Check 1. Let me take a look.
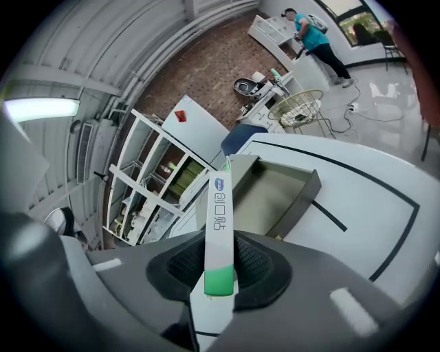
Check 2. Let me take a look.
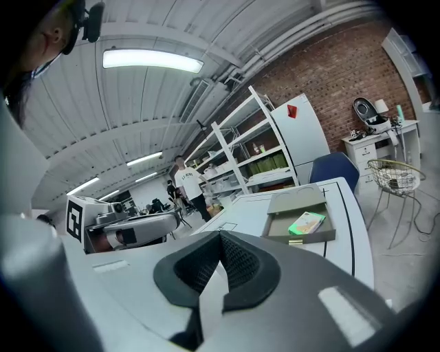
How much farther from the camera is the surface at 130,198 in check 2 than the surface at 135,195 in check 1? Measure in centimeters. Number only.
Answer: 299
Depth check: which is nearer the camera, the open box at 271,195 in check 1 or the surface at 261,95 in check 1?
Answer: open box at 271,195 in check 1
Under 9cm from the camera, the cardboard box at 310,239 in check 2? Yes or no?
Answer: no
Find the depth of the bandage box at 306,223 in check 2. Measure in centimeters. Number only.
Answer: 28
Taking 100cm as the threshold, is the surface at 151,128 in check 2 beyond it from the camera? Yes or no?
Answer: yes
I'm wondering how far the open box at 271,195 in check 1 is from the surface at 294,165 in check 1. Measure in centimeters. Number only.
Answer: 8
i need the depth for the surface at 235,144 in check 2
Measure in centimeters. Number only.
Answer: 202
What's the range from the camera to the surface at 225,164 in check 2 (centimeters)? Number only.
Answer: 220
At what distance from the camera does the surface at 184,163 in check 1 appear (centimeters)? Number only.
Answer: 167
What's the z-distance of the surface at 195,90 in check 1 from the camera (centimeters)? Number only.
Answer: 152
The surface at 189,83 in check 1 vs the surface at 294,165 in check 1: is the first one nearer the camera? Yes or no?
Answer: no
